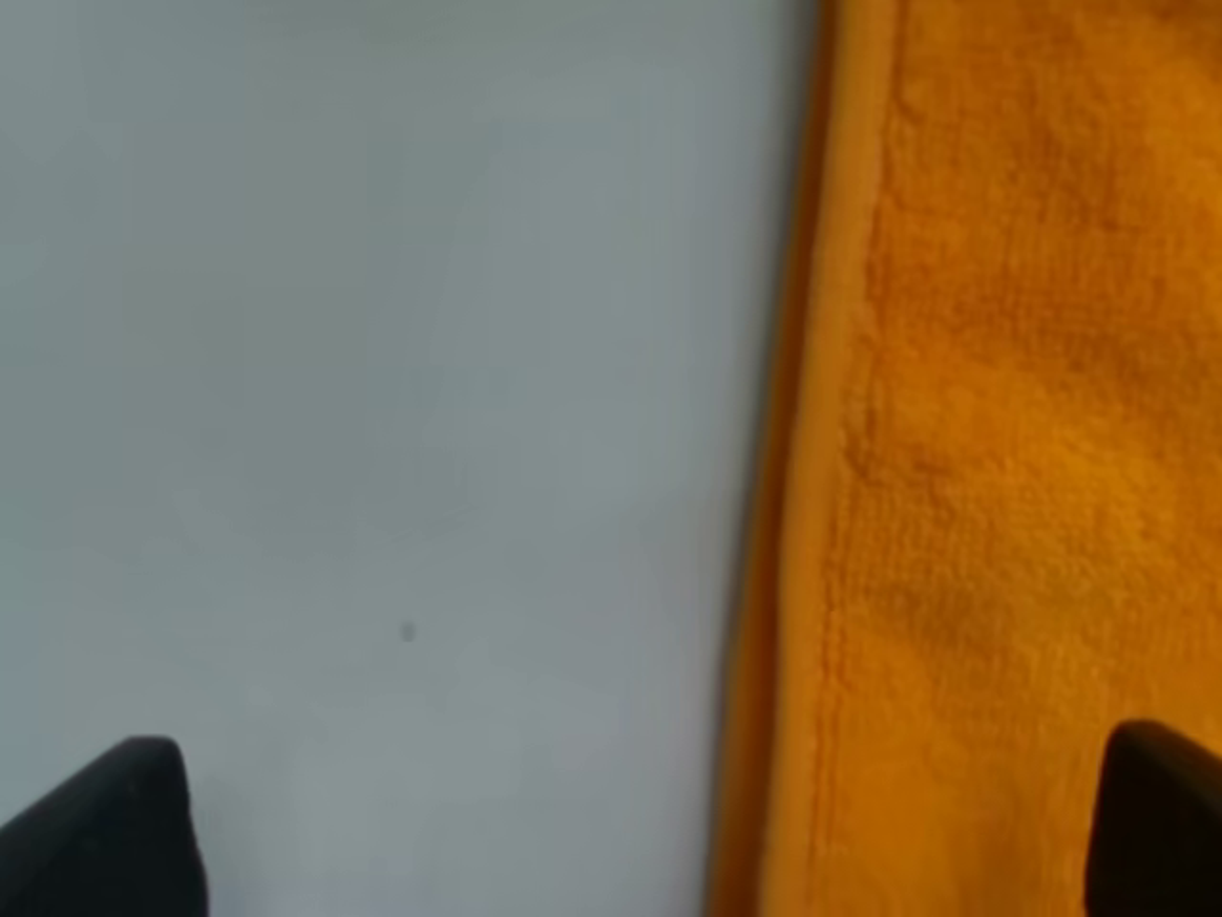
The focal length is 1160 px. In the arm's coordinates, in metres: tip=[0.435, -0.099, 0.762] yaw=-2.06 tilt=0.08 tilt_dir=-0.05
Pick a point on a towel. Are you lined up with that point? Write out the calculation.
Towel: pixel (982, 574)
Where the gripper would land: (635, 619)
Error right in the picture ≈ 0.042 m
Error up in the picture ≈ 0.009 m
Picture right, in the arm's axes = (cos(yaw), sin(yaw)) = (cos(-2.06), sin(-2.06)) = (-0.470, -0.883)
Picture up, in the arm's axes = (-sin(yaw), cos(yaw)) = (0.883, -0.470)
Move = error right × picture right + error up × picture up = 0.042 × (-0.470, -0.883) + 0.009 × (0.883, -0.470) = (-0.012, -0.041) m
New position = tip + move = (0.435, -0.099) + (-0.012, -0.041) = (0.423, -0.140) m
Length of the move = √((-0.012)² + (-0.041)²) = 0.043 m
Lined up (within 0.02 m)? 0.043 ≥ 0.02, so no
